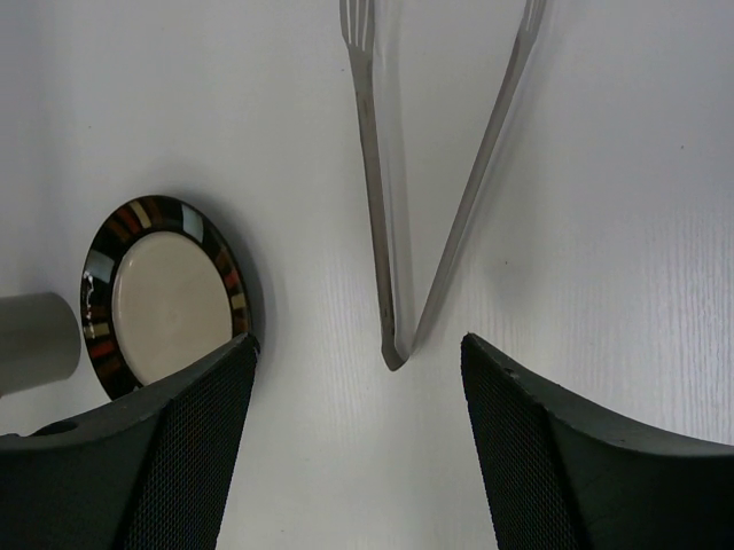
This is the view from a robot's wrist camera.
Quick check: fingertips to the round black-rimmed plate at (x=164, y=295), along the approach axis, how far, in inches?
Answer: 7.0 inches
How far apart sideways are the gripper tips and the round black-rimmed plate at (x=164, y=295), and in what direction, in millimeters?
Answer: Left 185 millimeters
